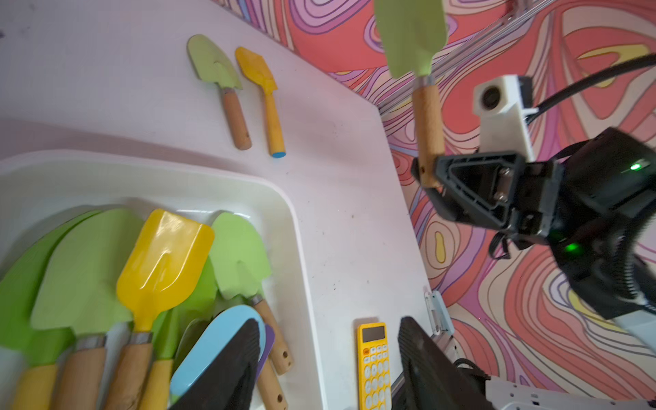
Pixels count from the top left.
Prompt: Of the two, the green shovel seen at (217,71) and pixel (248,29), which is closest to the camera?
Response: the green shovel seen at (217,71)

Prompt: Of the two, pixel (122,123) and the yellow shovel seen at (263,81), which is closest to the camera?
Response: pixel (122,123)

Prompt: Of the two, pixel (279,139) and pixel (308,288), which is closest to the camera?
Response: pixel (308,288)

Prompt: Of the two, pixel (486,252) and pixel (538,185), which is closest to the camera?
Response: pixel (538,185)

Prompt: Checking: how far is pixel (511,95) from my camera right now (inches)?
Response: 8.7in

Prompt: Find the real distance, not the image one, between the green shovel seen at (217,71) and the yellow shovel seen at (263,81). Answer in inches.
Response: 3.0in

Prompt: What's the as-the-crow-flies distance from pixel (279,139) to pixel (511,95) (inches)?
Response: 12.2in

